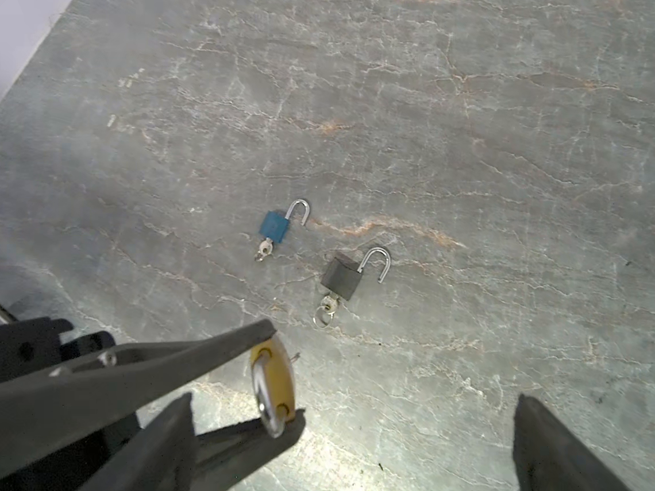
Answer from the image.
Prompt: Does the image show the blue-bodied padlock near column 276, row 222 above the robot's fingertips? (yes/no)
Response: yes

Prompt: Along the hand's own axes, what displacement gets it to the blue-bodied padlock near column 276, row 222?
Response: left by 7.5 cm, down by 11.3 cm, forward by 28.6 cm

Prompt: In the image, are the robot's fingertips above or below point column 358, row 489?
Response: above

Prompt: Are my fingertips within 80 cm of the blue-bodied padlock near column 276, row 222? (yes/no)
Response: yes

